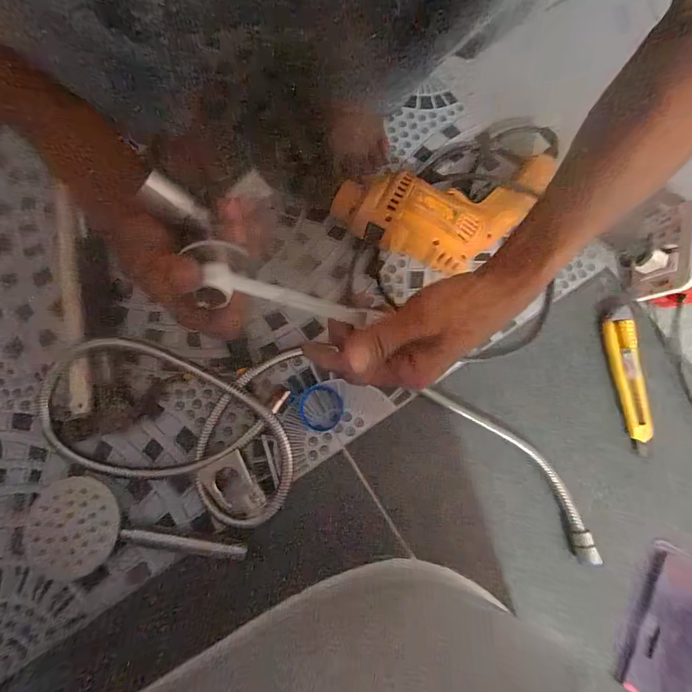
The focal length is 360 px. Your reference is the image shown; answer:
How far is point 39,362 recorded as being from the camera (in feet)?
1.310

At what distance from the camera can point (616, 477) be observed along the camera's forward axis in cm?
39.1

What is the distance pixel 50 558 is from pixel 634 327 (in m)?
0.664

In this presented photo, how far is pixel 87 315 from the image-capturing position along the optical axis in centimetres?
40.5

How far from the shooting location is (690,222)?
15.41 inches

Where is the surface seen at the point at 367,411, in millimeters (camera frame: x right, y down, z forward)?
(25, 73, 401)

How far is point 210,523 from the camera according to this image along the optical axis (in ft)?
1.208

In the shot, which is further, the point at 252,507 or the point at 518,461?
the point at 518,461

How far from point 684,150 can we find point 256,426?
39.8 centimetres

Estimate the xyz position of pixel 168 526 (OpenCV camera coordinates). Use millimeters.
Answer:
(-183, 186, 367)

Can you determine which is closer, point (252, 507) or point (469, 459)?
point (252, 507)

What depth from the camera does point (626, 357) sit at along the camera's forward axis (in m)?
0.405

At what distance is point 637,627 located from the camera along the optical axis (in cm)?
35.7

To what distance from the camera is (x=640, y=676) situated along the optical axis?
1.132 ft

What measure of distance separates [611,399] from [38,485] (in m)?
0.626

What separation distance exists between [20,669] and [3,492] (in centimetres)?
16.5

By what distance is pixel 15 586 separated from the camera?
1.163ft

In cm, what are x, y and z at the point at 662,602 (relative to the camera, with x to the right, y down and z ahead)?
(31.7, 25.7, 35.7)

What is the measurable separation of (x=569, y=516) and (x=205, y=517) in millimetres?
380

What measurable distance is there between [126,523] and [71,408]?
134 millimetres
